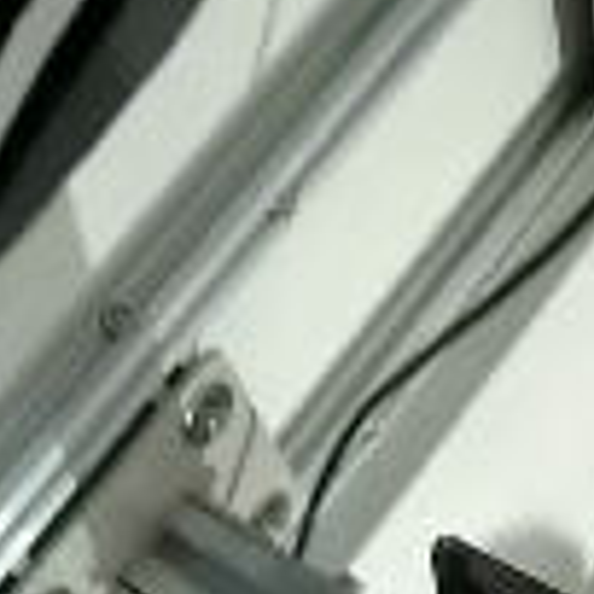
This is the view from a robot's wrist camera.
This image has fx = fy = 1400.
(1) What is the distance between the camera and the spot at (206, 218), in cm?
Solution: The image puts the spot at (206, 218) at a depth of 37.8 centimeters.
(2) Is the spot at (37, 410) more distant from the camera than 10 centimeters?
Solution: yes
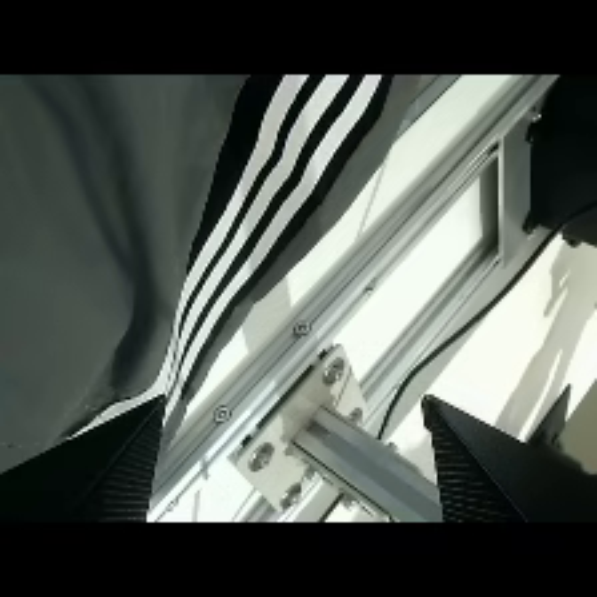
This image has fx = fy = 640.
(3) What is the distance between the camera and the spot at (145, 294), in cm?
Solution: The image puts the spot at (145, 294) at a depth of 24.7 centimeters.
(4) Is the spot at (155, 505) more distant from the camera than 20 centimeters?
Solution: yes
